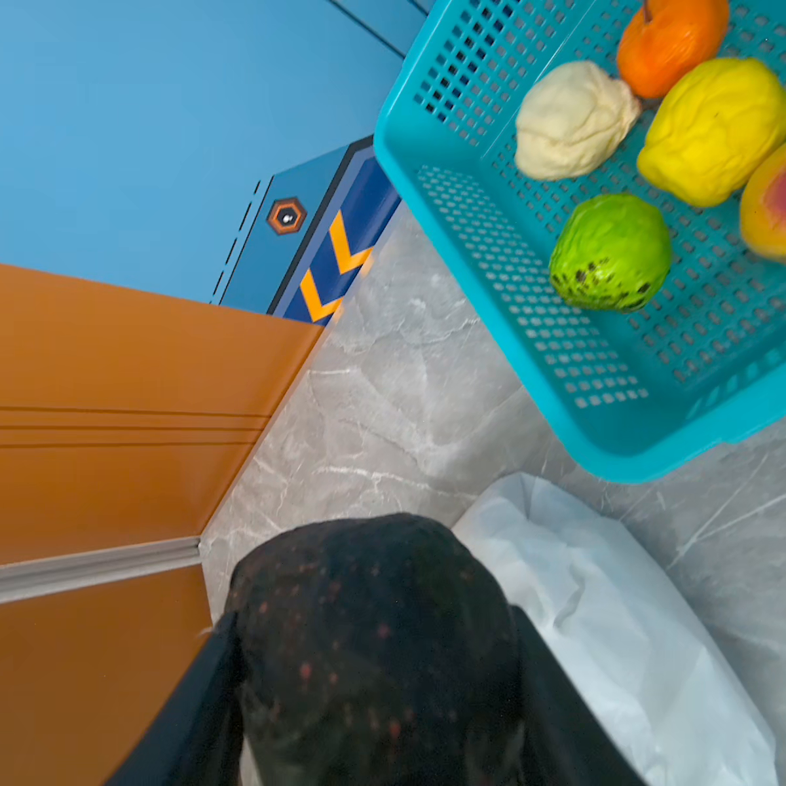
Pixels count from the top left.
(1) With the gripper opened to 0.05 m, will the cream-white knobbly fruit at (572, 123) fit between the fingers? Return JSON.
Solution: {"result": false}
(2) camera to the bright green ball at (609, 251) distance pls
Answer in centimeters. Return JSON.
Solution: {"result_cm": 27.5}
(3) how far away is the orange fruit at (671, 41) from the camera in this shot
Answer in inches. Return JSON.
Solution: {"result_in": 11.0}
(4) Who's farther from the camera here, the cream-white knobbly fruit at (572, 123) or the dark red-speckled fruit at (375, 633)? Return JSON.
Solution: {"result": "cream-white knobbly fruit"}
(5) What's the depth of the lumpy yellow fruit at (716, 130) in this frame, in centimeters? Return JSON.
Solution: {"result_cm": 24.1}
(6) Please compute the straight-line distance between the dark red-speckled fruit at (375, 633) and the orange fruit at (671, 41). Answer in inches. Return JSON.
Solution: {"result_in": 14.6}
